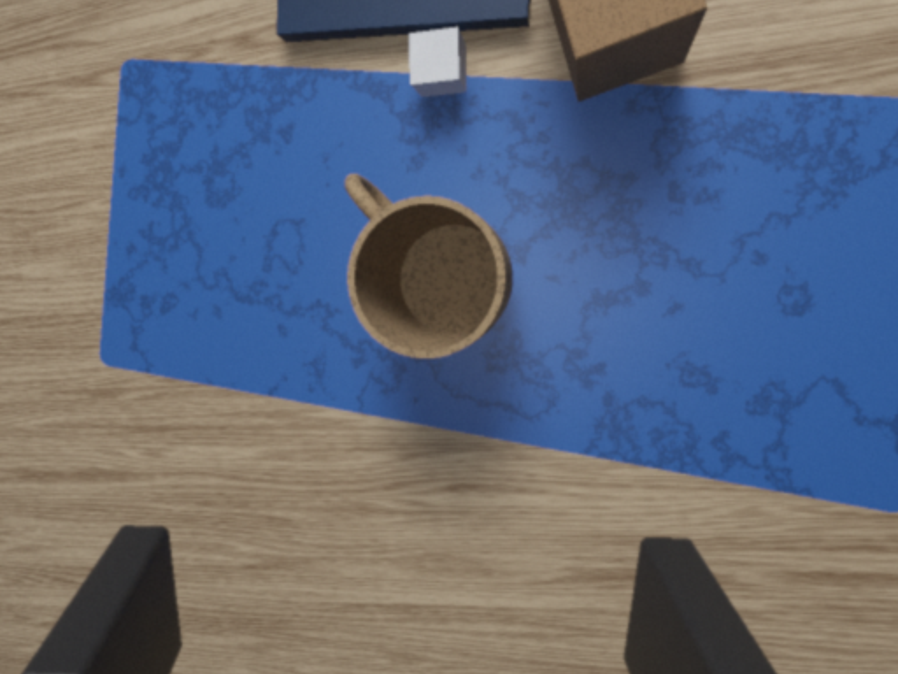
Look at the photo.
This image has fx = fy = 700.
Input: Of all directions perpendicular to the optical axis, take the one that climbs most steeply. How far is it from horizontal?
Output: 12°
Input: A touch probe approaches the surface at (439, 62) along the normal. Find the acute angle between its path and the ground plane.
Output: 90°
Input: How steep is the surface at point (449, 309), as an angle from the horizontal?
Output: 0°
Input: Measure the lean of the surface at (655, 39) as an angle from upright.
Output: 0°
